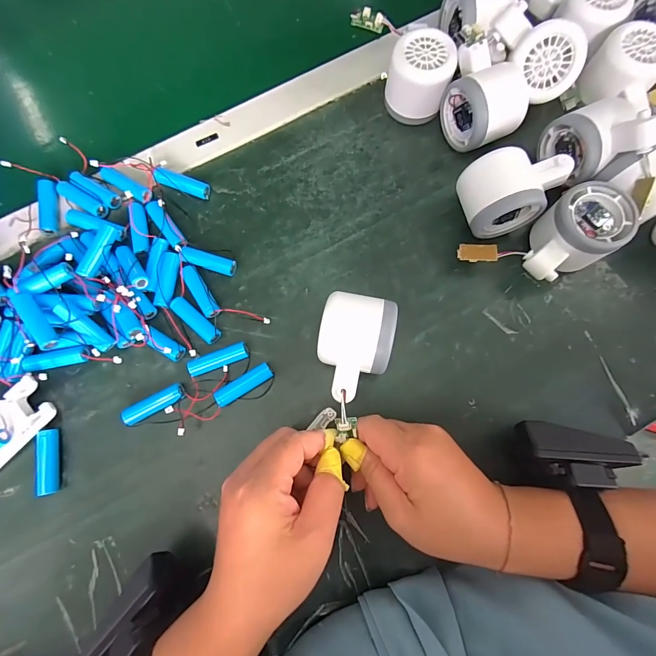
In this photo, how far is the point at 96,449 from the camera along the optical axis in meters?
0.29

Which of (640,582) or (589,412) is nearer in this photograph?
(640,582)

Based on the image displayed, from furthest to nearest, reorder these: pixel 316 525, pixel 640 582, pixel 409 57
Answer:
1. pixel 409 57
2. pixel 640 582
3. pixel 316 525

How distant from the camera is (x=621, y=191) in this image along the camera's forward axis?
285mm

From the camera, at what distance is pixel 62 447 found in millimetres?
290

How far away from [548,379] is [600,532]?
0.12m

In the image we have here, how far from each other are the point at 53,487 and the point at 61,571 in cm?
6.5

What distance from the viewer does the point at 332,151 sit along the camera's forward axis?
0.34 meters

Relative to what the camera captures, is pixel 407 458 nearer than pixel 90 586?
Yes

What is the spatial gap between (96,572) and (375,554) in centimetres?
22.0

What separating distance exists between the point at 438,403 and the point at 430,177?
21.6 cm

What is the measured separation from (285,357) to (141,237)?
172 millimetres

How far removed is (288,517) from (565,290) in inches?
11.69

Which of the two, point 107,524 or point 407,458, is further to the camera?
point 107,524

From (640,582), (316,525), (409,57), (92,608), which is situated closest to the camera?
(316,525)

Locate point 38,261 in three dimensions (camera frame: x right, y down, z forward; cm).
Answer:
(-25.1, -5.8, 29.9)

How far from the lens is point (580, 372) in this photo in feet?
0.97

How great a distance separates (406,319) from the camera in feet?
1.01

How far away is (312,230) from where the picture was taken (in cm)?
32.8

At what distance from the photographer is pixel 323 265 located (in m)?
0.32

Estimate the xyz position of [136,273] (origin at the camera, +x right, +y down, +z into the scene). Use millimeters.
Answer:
(-164, -46, 294)

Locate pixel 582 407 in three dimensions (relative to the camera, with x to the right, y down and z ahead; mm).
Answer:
(214, 67, 289)

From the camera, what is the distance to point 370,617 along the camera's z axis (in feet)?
0.76
